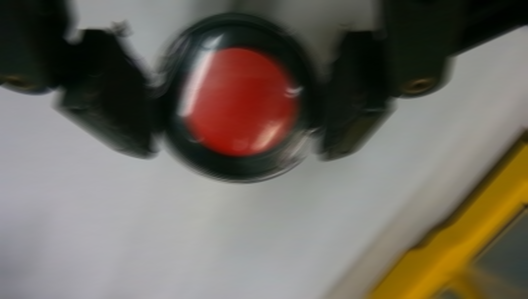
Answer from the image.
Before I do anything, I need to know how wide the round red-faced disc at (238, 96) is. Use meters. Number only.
0.032
